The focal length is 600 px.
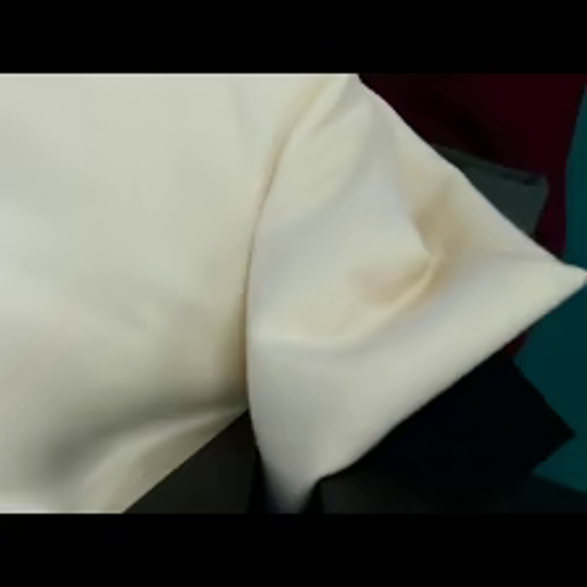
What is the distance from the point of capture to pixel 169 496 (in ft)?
0.363

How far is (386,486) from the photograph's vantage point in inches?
4.44

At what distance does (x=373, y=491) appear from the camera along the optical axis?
11.1cm

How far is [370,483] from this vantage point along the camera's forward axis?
114 mm
